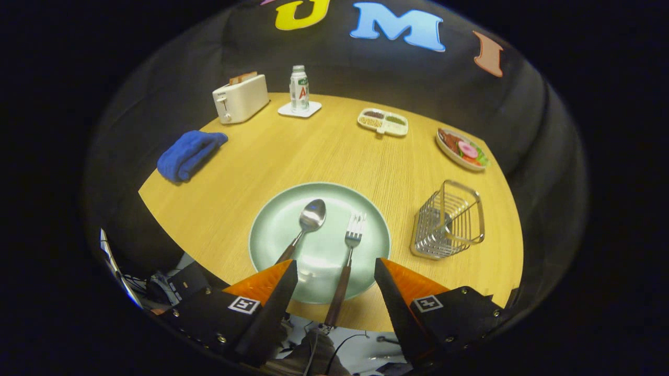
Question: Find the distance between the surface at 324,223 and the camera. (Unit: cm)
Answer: 25.7

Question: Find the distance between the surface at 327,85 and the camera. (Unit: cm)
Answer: 58.6

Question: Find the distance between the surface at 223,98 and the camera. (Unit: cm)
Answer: 36.8

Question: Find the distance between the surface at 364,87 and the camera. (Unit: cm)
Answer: 54.5

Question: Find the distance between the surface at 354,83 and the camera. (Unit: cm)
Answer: 54.5

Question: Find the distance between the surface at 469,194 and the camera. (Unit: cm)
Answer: 30.5

